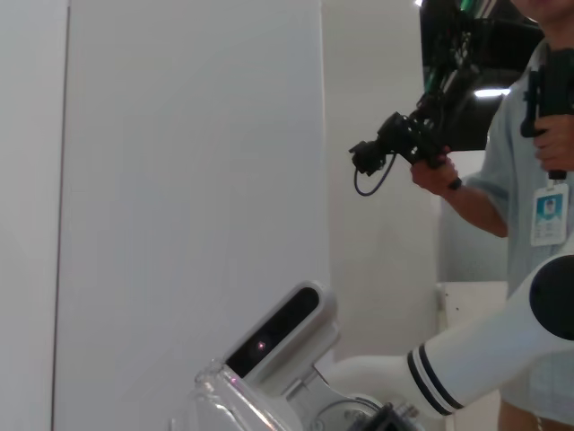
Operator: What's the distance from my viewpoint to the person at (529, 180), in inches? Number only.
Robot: 41.0
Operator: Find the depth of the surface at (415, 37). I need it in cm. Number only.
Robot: 186.5
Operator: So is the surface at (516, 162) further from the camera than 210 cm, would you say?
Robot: no
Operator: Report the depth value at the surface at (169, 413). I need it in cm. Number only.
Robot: 78.6
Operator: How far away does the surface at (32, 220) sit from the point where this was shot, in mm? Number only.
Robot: 764
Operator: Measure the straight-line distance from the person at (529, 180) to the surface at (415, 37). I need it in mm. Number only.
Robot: 984
